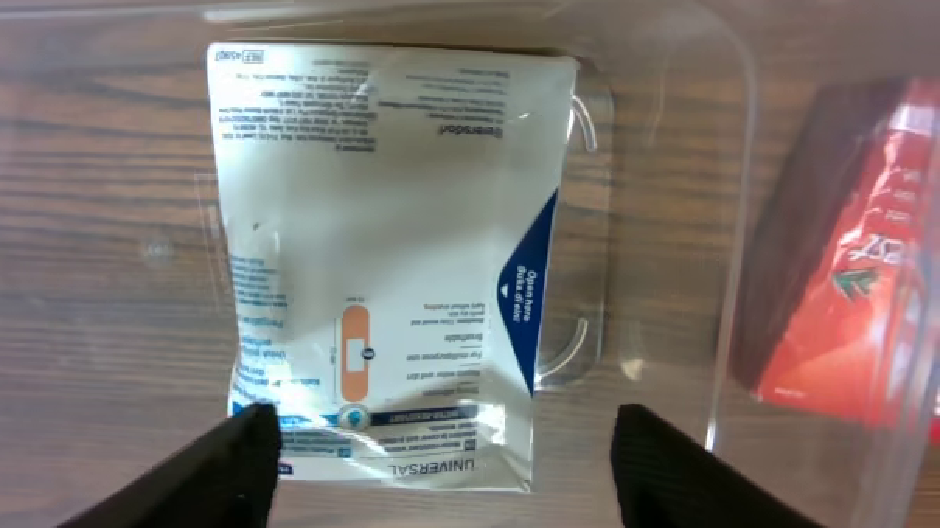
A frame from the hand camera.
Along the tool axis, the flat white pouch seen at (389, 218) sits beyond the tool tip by four centimetres.
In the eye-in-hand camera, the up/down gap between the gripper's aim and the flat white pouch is three centimetres up.
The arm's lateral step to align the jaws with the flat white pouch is one centimetre to the left.
